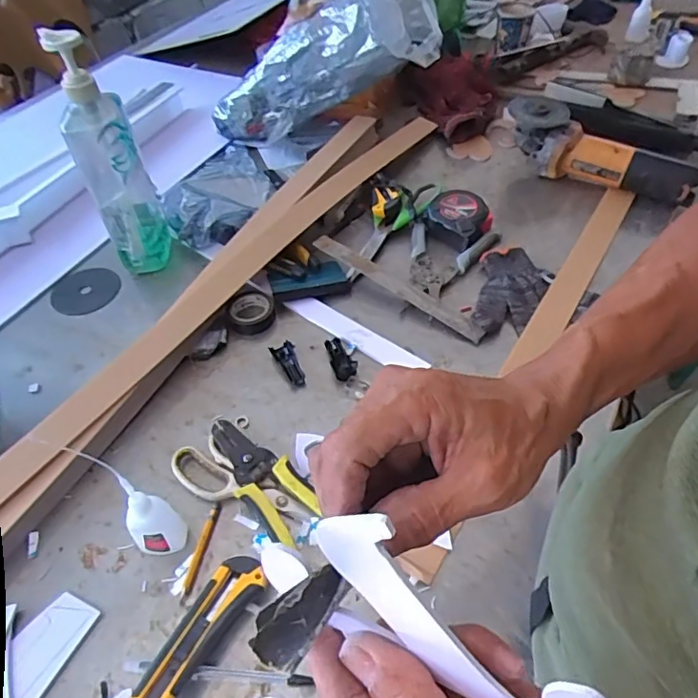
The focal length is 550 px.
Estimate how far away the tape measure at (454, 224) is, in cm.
75.5
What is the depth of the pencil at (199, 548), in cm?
49.0
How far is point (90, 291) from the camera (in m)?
0.731
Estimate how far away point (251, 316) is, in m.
0.665
